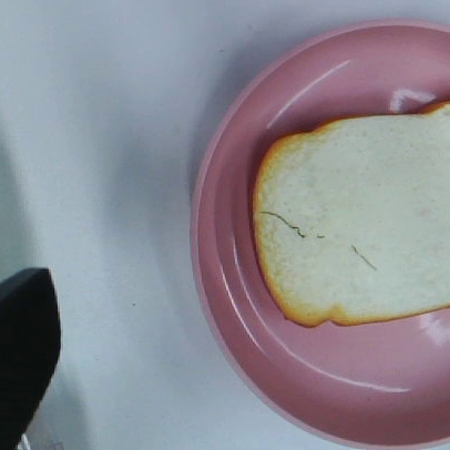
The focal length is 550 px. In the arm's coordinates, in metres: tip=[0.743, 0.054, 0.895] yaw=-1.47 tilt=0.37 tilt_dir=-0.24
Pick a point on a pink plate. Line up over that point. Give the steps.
Pink plate: pixel (411, 382)
Going straight down, the gripper lands at: (228, 217)
Error right in the picture ~ 0.098 m
Error up in the picture ~ -0.088 m
Picture right, in the arm's axes = (cos(yaw), sin(yaw)) = (cos(-1.47), sin(-1.47)) = (0.101, -0.995)
Picture up, in the arm's axes = (-sin(yaw), cos(yaw)) = (0.995, 0.101)
Move = error right * picture right + error up * picture up = 0.098 * (0.101, -0.995) + (-0.088) * (0.995, 0.101) = (-0.078, -0.106) m
Target = tip + move = (0.743, 0.054) + (-0.078, -0.106) = (0.665, -0.052) m
Distance to move = sqrt((-0.078)**2 + (-0.106)**2) = 0.132 m
Already lined up (within 0.02 m)? 0.132 >= 0.02, so no
